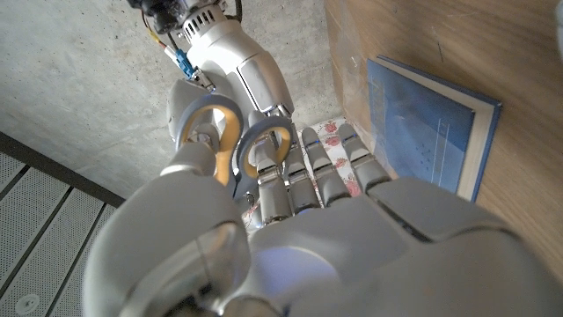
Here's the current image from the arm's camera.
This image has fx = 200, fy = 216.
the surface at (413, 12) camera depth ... 23.2 cm
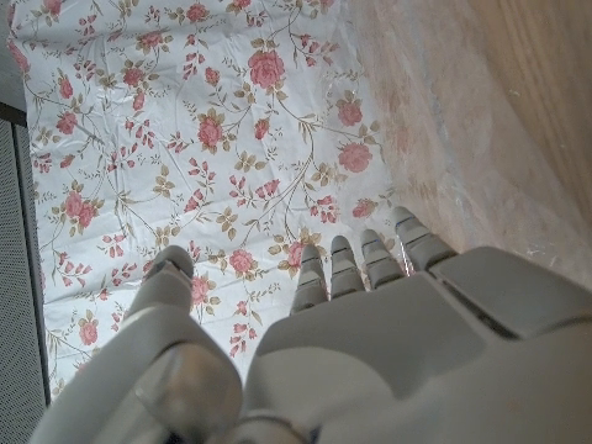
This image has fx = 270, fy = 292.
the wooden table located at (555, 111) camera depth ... 13.3 cm
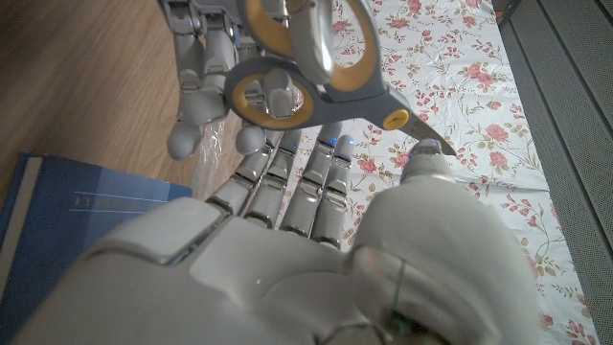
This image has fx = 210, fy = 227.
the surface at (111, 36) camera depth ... 20.6 cm
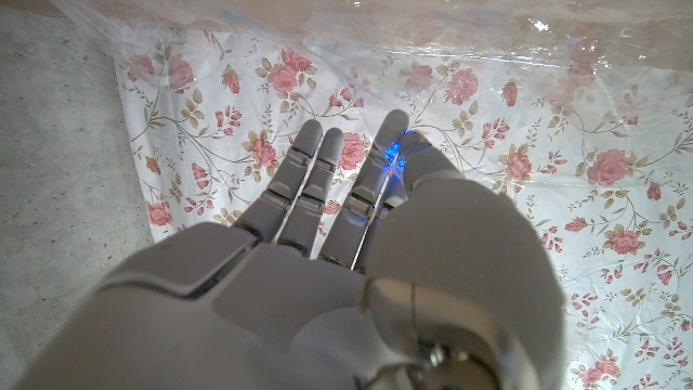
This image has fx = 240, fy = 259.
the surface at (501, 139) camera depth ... 53.5 cm
